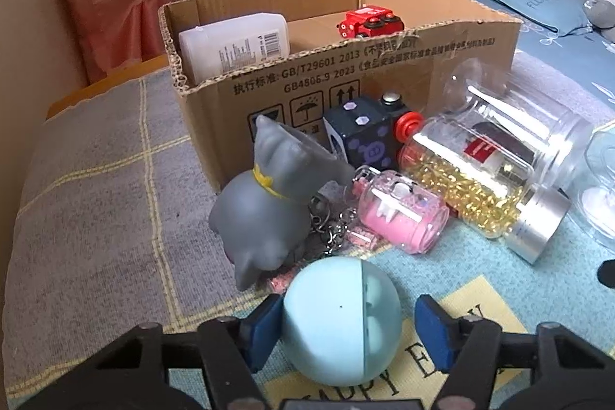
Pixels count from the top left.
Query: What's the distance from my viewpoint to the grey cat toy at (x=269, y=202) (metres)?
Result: 0.155 metres or so.
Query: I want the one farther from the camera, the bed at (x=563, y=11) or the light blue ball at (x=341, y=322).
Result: I think the bed.
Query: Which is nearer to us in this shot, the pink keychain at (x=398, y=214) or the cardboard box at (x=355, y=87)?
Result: The pink keychain sits closer.
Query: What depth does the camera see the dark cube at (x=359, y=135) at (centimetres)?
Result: Estimated at 18.0 centimetres.
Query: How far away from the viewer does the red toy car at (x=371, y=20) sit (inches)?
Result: Depth: 10.9 inches.
